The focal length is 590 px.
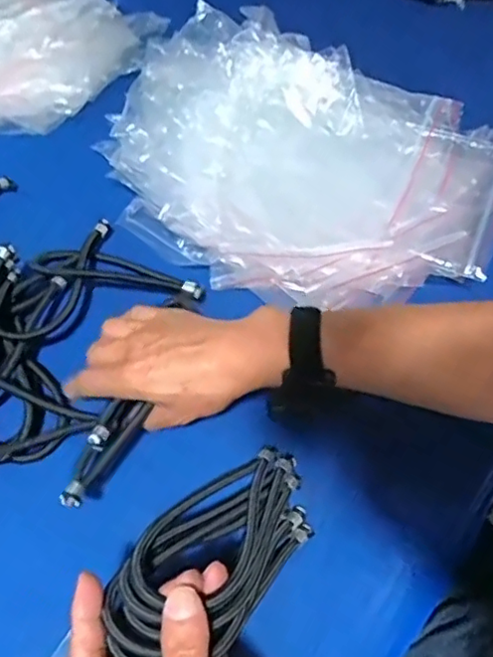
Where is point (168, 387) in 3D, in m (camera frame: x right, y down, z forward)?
(-0.055, 0.042, 0.420)

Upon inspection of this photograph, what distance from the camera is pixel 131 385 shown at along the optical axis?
1.389 ft

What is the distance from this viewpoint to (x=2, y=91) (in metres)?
0.747

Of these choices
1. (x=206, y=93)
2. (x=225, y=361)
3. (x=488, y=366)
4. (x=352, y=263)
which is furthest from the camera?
(x=206, y=93)

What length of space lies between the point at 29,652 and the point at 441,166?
0.567m

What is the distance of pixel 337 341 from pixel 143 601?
203mm

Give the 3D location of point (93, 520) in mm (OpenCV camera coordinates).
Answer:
(-126, 159, 482)

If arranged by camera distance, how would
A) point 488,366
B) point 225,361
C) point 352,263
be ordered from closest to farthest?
1. point 488,366
2. point 225,361
3. point 352,263

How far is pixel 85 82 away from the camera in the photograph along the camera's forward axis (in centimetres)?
78.1

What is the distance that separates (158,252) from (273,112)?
18.2cm

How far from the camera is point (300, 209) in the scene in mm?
562

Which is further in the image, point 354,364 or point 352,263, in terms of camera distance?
point 352,263

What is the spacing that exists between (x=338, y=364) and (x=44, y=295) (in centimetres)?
30.1

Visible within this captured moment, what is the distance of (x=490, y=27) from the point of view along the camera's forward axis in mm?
997

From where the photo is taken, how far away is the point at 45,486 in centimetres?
47.9

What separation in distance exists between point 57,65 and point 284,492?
2.036 feet

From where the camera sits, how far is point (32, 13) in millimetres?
799

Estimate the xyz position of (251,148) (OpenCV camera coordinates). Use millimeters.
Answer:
(6, -174, 589)

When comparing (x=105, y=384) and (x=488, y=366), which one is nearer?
(x=488, y=366)

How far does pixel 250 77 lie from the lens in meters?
0.630

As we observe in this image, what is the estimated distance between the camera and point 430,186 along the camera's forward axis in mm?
579

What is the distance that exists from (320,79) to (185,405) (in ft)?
1.274
